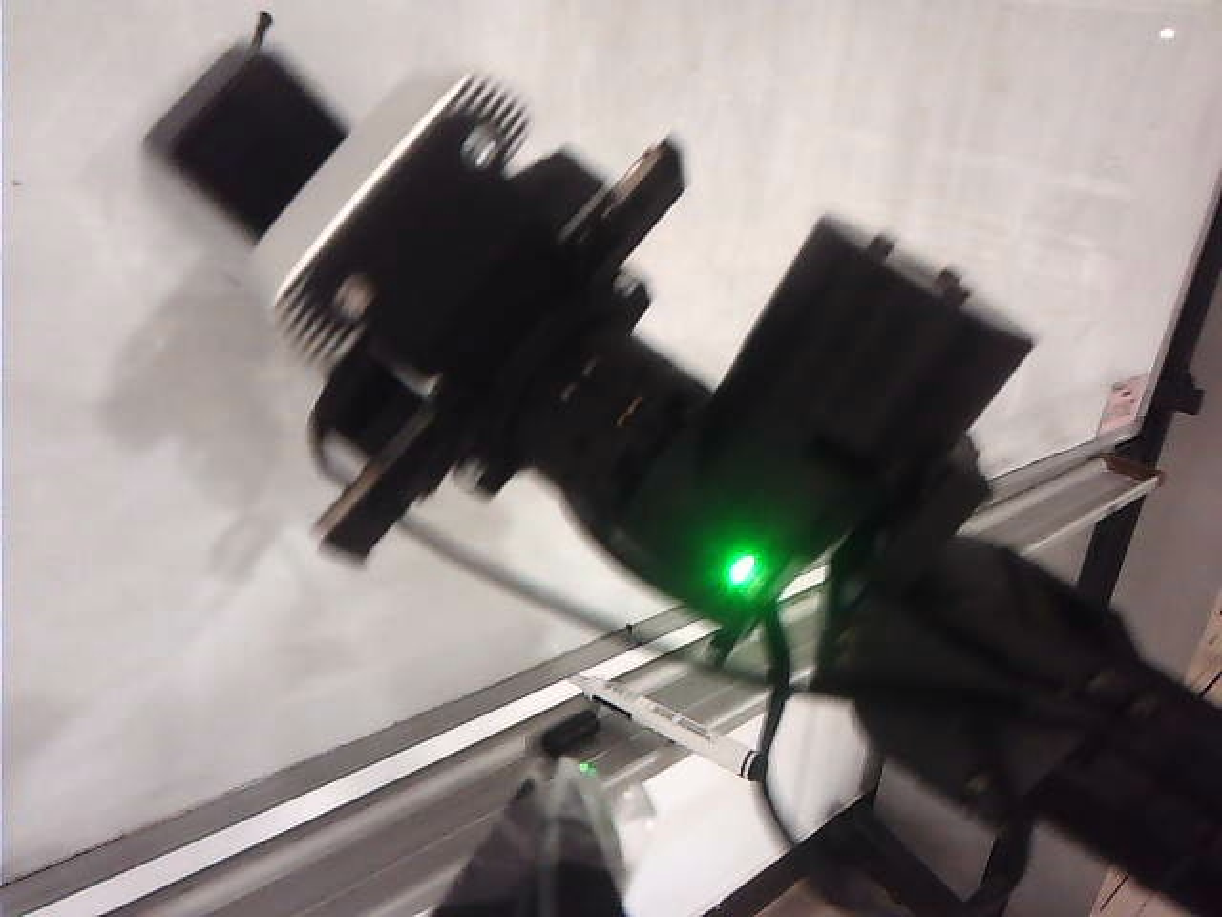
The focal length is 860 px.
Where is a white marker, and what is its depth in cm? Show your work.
Position in the image: (707, 744)
Opposite edges: (575, 676), (751, 764)
Size in the image = √((751 - 575)² + (764 - 676)²) = 197 px
Real size ≈ 11.5 cm
Depth = focal length · real size / size in the image = 860 · 11.5 / 197 = 50.2 cm
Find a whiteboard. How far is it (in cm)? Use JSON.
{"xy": [1033, 144], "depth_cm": 62.5}
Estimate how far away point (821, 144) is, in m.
0.482
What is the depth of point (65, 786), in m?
0.342
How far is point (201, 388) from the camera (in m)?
0.321
